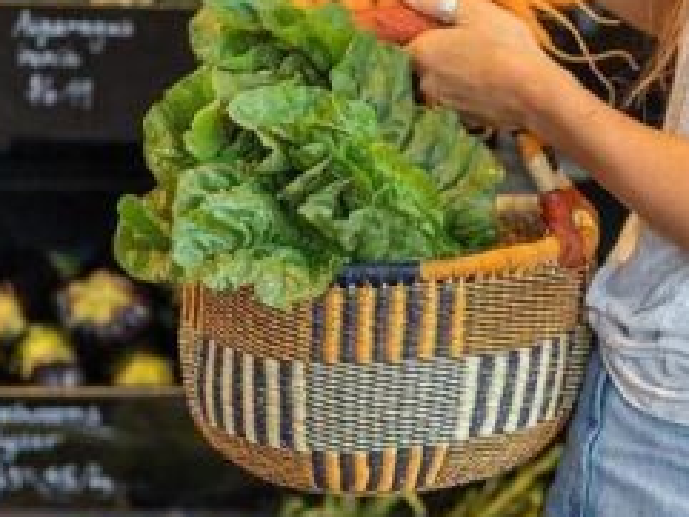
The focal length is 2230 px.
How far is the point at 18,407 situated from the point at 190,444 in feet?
0.73

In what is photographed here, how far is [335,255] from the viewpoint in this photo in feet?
5.93

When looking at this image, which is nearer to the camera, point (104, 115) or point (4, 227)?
point (104, 115)

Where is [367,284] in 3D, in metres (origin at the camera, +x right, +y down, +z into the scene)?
(0.02, 0.02, 1.82)

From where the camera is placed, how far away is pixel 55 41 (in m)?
2.72

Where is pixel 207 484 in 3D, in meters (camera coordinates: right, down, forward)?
(-0.18, 0.29, 2.88)

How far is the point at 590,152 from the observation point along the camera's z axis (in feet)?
5.82

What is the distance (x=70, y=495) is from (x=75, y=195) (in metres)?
0.63

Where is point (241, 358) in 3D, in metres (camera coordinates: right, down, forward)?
(-0.09, 0.08, 1.86)

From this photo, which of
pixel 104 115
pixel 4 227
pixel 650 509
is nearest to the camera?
pixel 650 509

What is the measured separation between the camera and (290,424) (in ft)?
6.05

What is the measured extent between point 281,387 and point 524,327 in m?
0.21

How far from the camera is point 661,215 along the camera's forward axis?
1727 mm

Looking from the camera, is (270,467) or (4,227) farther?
(4,227)

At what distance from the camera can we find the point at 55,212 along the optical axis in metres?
3.35

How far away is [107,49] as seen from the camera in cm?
272

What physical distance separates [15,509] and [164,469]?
196 millimetres

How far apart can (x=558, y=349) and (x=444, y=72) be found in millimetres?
258

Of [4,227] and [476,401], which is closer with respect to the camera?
[476,401]

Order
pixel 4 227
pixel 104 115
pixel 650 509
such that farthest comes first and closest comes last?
pixel 4 227
pixel 104 115
pixel 650 509

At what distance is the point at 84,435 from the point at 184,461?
0.13 metres

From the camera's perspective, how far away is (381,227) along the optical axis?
1.82 m

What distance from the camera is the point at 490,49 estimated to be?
1851mm
